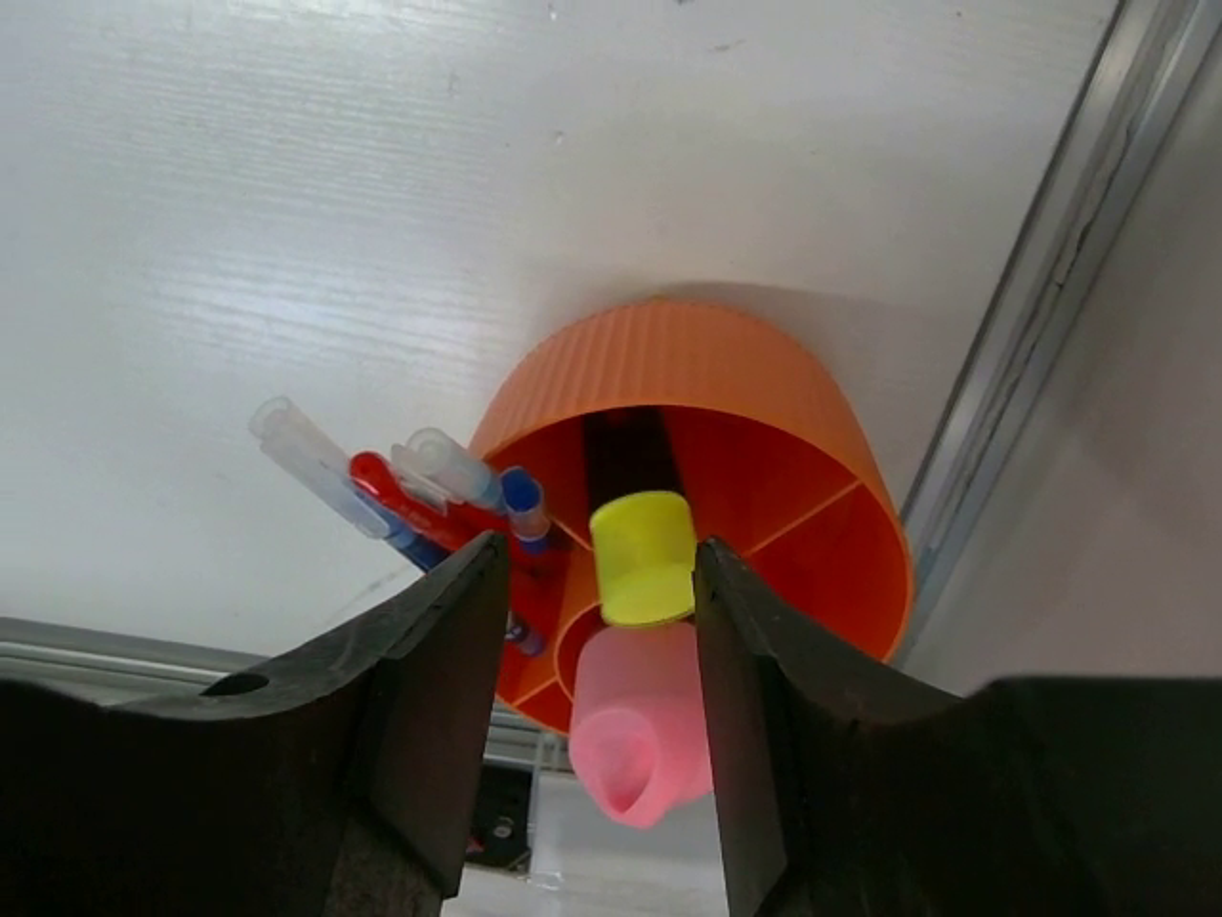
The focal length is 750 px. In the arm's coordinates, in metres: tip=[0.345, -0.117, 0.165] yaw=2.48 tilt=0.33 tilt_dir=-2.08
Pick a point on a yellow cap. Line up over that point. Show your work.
Yellow cap: pixel (642, 533)
Going straight down, the gripper lands at: (622, 385)
Gap right in the image ≈ 0.007 m
Gap up in the image ≈ -0.024 m
Image right, in the arm's axes = (cos(yaw), sin(yaw)) = (cos(2.48), sin(2.48)) = (-0.789, 0.614)
Image up, in the arm's axes = (-sin(yaw), cos(yaw)) = (-0.614, -0.789)
Move = gap right × image right + gap up × image up = 0.007 × (-0.789, 0.614) + (-0.024) × (-0.614, -0.789) = (0.009, 0.023) m
New position = tip + move = (0.345, -0.117) + (0.009, 0.023) = (0.354, -0.094) m
Distance to move = √(0.009² + 0.023²) = 0.025 m
Lined up already (within 0.02 m)? 0.025 ≥ 0.02, so no
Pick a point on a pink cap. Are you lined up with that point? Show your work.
Pink cap: pixel (638, 740)
Going straight down, the gripper lands at: (622, 385)
Gap right in the image ≈ 0.008 m
Gap up in the image ≈ -0.053 m
Image right, in the arm's axes = (cos(yaw), sin(yaw)) = (cos(2.48), sin(2.48)) = (-0.789, 0.614)
Image up, in the arm's axes = (-sin(yaw), cos(yaw)) = (-0.614, -0.789)
Move = gap right × image right + gap up × image up = 0.008 × (-0.789, 0.614) + (-0.053) × (-0.614, -0.789) = (0.026, 0.047) m
New position = tip + move = (0.345, -0.117) + (0.026, 0.047) = (0.371, -0.070) m
Distance to move = √(0.026² + 0.047²) = 0.054 m
Lined up (within 0.02 m)? 0.054 ≥ 0.02, so no
